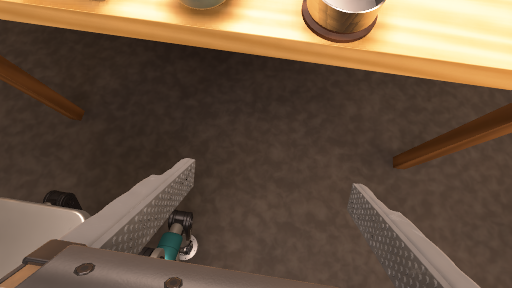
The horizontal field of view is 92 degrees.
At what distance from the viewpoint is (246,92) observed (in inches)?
46.61

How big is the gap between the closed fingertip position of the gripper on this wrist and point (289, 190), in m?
0.87

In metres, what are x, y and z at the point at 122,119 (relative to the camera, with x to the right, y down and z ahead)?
(-0.611, -0.112, 1.133)

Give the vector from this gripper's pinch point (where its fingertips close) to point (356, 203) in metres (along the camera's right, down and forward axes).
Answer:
(0.063, 0.011, -0.018)

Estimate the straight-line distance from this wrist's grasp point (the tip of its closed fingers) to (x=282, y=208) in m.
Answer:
0.86

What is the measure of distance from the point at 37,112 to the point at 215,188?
0.90 meters

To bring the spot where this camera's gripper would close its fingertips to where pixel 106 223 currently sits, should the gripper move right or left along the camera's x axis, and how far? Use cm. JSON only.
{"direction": "left", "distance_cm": 7.5}

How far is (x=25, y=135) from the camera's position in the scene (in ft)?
3.62

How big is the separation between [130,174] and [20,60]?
84.0 cm

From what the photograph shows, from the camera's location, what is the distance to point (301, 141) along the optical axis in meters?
1.11

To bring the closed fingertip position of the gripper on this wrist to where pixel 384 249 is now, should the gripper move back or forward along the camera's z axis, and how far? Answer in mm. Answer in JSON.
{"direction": "back", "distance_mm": 67}

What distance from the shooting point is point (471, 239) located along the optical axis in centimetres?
99.9

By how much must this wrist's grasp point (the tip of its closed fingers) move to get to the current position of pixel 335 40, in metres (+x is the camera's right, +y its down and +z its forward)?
(0.109, -0.192, 0.173)

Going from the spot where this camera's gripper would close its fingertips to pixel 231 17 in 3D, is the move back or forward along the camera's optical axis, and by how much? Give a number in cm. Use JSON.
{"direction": "forward", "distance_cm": 18.9}

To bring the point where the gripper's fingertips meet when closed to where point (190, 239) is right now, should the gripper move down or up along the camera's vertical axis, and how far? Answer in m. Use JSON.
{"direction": "down", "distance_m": 0.300}

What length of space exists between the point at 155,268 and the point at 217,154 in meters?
1.03

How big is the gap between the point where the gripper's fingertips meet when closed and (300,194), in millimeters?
875

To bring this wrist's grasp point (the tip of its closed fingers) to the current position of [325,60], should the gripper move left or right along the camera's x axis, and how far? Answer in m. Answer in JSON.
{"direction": "right", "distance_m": 0.105}

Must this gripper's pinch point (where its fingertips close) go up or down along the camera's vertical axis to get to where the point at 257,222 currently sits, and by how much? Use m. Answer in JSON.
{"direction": "down", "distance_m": 0.286}

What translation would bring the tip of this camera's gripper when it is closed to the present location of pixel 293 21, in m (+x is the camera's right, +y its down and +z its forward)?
(0.047, -0.228, 0.188)
